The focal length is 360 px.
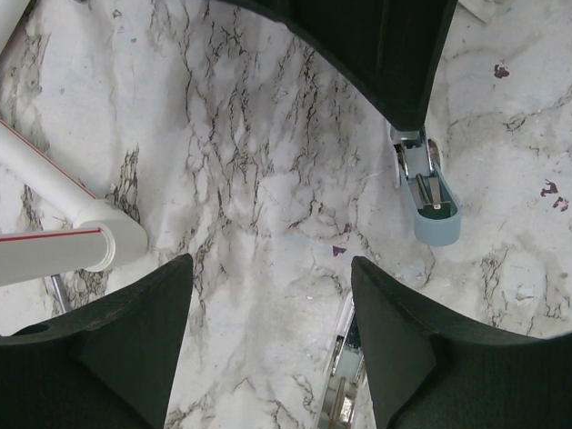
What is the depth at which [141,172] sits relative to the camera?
275mm

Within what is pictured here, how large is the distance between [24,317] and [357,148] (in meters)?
0.310

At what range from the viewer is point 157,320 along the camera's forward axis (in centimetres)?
10.8

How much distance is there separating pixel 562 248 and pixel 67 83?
376mm

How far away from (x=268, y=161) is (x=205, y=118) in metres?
0.058

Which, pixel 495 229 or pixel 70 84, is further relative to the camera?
pixel 70 84

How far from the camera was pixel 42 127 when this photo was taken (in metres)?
0.292

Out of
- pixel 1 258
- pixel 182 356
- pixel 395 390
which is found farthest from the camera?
pixel 182 356

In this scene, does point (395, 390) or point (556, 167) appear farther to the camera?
point (556, 167)

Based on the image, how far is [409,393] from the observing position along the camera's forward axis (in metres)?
0.080

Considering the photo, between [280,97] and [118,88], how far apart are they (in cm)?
12.9

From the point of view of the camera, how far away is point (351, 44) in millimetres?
143

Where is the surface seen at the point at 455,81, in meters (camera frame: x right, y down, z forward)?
(0.108, -0.085, 0.228)

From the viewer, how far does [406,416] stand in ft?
0.270

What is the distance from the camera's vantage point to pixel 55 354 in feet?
0.199

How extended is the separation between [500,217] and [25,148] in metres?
0.347

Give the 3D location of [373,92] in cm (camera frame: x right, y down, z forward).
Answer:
(3.8, -5.4, 15.7)

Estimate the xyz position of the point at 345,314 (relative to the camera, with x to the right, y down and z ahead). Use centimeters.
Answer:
(4.1, 7.0, 24.5)

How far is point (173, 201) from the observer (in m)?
0.270

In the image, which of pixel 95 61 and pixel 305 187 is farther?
pixel 95 61

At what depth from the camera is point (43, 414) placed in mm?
61

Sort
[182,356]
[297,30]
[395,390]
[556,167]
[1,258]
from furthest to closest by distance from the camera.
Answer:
1. [182,356]
2. [556,167]
3. [1,258]
4. [297,30]
5. [395,390]

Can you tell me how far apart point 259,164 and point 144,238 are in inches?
4.04
